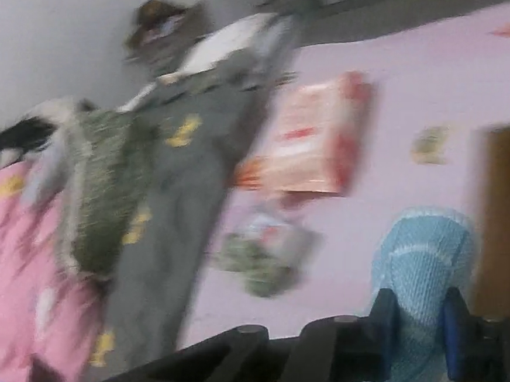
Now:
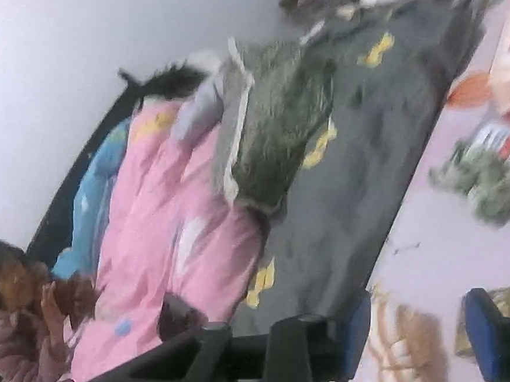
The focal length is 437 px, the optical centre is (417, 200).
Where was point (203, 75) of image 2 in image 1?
[53, 130]
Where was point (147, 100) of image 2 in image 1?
[3, 154]
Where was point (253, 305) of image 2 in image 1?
[100, 365]
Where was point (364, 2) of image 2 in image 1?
[185, 69]
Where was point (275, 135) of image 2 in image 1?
[106, 210]
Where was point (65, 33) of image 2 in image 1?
out of view
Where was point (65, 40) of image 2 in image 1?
out of view
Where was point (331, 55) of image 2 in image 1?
[156, 121]
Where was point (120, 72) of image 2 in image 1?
out of view
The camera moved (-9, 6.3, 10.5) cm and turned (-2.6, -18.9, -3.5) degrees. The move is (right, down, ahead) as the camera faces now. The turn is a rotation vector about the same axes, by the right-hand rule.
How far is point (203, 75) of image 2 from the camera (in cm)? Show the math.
Same point in image 1: (53, 130)
Lens distortion: too large to triangulate
Depth ≈ 145.7 cm
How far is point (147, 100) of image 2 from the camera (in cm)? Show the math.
Same point in image 1: (3, 154)
Lens distortion: too large to triangulate
Depth ≈ 140.6 cm
